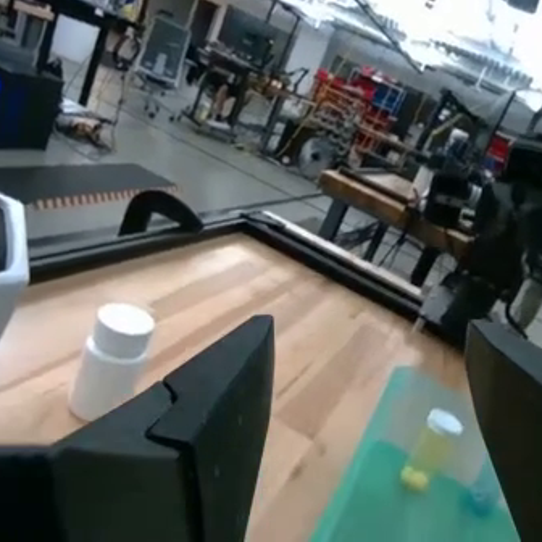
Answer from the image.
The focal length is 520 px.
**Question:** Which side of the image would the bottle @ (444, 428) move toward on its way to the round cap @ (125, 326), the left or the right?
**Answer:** left

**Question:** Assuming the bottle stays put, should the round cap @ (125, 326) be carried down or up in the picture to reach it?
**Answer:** down

